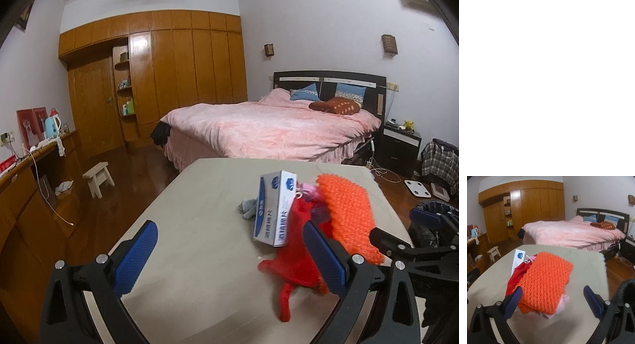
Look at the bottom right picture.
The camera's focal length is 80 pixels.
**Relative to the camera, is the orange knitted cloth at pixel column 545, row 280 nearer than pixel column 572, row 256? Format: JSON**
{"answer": true}

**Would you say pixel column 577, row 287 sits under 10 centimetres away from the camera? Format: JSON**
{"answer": false}

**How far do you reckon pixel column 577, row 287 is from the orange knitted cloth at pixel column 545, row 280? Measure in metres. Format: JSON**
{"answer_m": 0.118}

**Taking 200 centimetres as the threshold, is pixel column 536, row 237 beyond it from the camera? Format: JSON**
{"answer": false}

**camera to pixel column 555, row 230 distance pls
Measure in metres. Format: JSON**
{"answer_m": 0.762}

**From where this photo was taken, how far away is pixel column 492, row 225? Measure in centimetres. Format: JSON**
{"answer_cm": 253.2}

